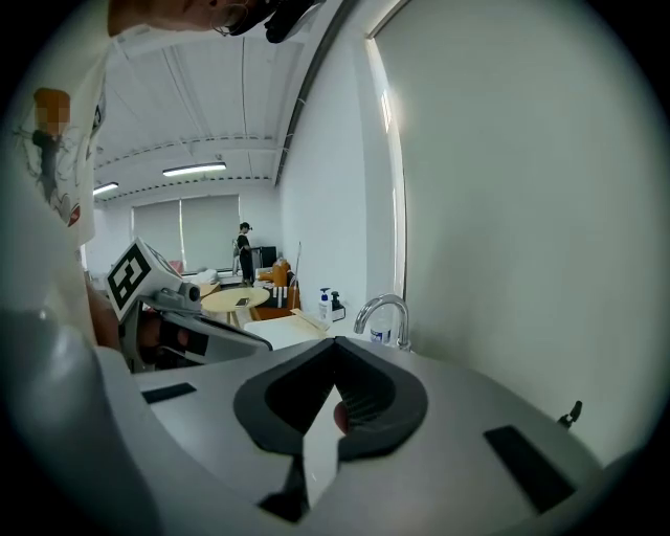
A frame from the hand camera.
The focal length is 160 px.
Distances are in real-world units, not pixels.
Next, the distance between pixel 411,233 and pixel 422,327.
414 millimetres.
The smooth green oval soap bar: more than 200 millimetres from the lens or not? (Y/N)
No smooth green oval soap bar in view, so I can't say.
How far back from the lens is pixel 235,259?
3409 millimetres.
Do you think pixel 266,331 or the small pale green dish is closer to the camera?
I don't see the small pale green dish anywhere in the frame.
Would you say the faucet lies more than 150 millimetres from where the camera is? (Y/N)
Y.
